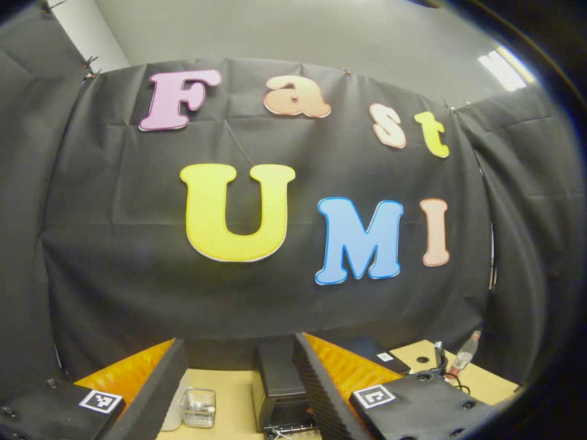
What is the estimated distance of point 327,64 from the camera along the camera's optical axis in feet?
2.97

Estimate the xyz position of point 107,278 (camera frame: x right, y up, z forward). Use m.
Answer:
(-0.572, -0.209, 0.552)

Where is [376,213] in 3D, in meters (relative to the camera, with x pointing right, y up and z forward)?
(0.306, 0.030, 0.831)

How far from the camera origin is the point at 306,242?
2.454 feet

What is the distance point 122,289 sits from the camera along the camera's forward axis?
56.7 cm

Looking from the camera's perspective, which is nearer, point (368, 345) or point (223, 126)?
point (368, 345)

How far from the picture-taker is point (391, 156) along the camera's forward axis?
0.88 m

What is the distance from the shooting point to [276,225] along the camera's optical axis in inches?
28.27

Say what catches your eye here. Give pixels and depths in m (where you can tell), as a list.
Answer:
- oven (279,389): 0.358 m
- small clear glass container (199,407)

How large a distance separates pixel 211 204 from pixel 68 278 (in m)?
0.59

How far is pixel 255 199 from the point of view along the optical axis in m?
0.72

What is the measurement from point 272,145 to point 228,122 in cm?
17.9

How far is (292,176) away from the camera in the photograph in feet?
2.48

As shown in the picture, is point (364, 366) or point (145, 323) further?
point (145, 323)

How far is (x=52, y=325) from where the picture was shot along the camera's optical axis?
1.448ft

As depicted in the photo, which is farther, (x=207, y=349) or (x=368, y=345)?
(x=207, y=349)

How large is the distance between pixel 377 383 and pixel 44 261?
926mm

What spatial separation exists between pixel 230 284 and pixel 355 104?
915mm
